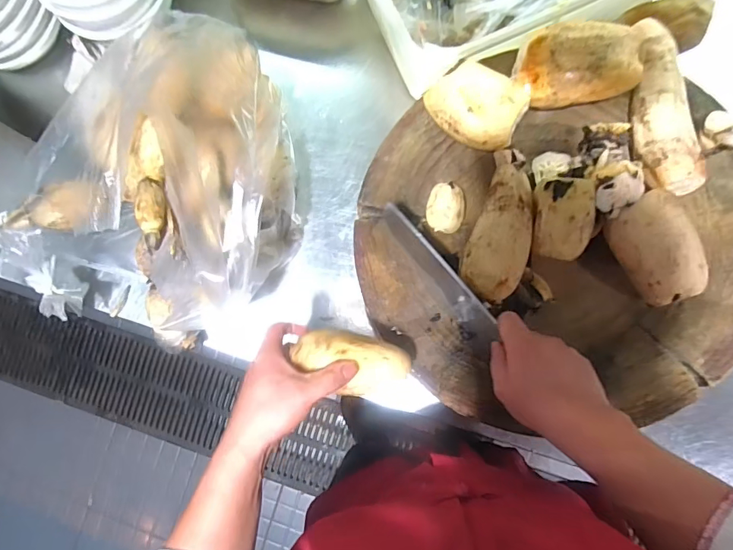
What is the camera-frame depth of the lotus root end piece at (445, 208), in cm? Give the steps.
Edges: (445, 182), (445, 234)
Real size across the line of sight: about 6.2 cm
Apparent size = 234 - 182 = 52 px
Focal length: about 450 px
Distance = focal length * real size / apparent size = 450 * 6.2 / 52 = 53.7 cm
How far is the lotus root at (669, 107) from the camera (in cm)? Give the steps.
Edges: (636, 22), (679, 196)
Real size across the line of sight: about 19.7 cm
Apparent size = sqrt((679 - 636)^2 + (196 - 22)^2) = 179 px
Distance = focal length * real size / apparent size = 450 * 19.7 / 179 = 49.5 cm
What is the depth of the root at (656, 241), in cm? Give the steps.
Edges: (632, 204), (691, 298)
Real size across the line of sight: about 12.1 cm
Apparent size = sqrt((691 - 632)^2 + (298 - 204)^2) = 111 px
Distance = focal length * real size / apparent size = 450 * 12.1 / 111 = 49.1 cm
